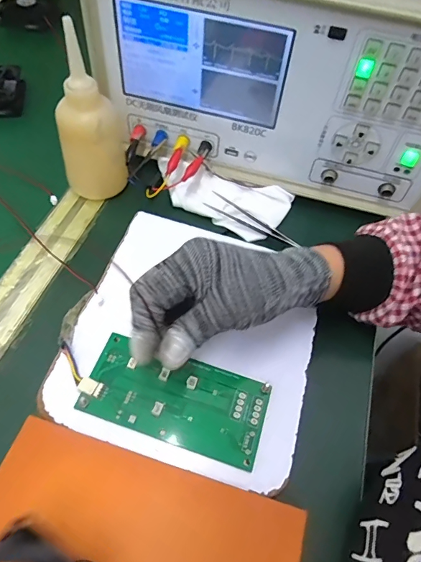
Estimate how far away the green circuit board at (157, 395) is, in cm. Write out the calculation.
Opposite edges: (71, 365), (262, 429)
Physical span: about 15.2 cm
Span in pixels = sqrt((262 - 71)^2 + (429 - 365)^2) = 201 px
Focal length: about 400 px
Distance from the camera = focal length * physical span / span in pixels = 400 * 15.2 / 201 = 30.2 cm
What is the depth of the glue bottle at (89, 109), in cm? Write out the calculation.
Opposite edges: (68, 15), (103, 200)
Physical span: about 18.1 cm
Span in pixels = sqrt((103 - 68)^2 + (200 - 15)^2) = 188 px
Distance from the camera = focal length * physical span / span in pixels = 400 * 18.1 / 188 = 38.5 cm
